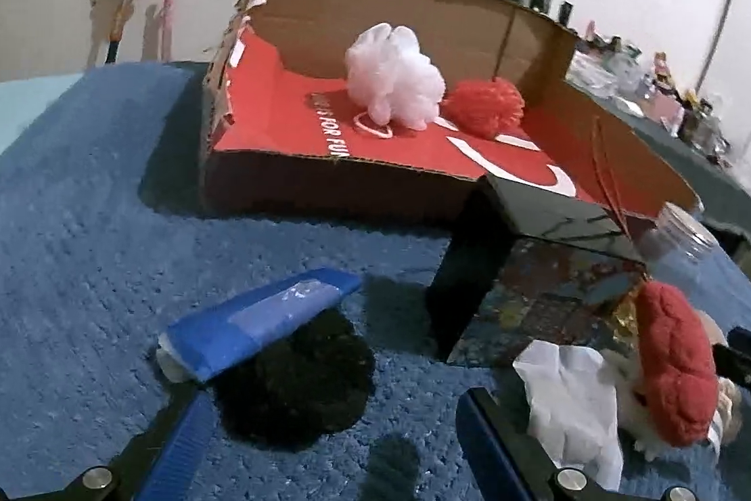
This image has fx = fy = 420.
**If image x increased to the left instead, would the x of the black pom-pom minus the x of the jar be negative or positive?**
positive

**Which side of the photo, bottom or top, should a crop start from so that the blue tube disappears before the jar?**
bottom

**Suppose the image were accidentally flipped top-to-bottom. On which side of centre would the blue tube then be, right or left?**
left

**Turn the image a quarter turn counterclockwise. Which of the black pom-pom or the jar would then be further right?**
the black pom-pom

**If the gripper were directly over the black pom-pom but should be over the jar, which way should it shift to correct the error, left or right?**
right

